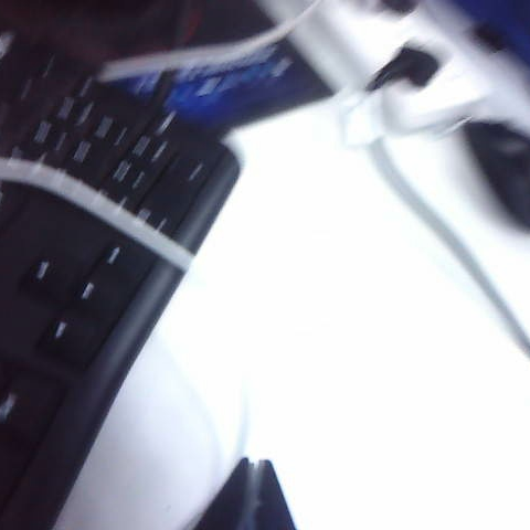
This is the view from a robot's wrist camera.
Question: distance from fingertips to the keyboard near (x=53, y=298), in millimeters?
Answer: 139

